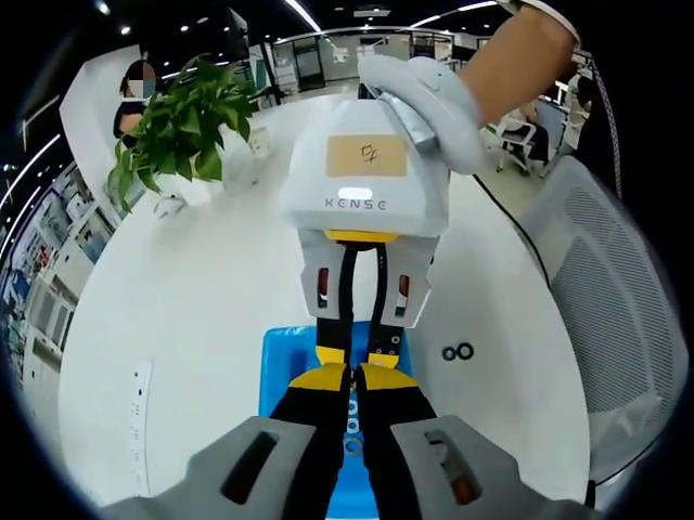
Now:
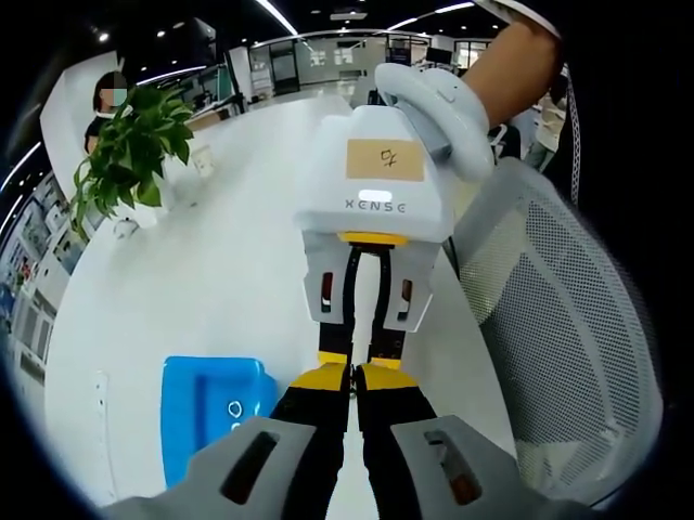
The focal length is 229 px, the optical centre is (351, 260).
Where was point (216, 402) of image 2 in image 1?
hidden
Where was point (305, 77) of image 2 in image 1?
[329, 73]
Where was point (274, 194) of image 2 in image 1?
hidden
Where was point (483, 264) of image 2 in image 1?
[545, 246]
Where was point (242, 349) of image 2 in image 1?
hidden
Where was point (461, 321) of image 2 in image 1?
[536, 291]
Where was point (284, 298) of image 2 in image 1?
hidden
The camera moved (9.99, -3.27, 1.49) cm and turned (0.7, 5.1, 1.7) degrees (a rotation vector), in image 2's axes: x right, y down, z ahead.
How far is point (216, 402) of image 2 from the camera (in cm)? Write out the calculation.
Same point in image 1: hidden, so can't triangulate
Depth ≈ 18.2 cm
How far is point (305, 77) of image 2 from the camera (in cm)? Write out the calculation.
Same point in image 1: (329, 73)
Lens distortion: too large to triangulate
Depth ≈ 406.4 cm
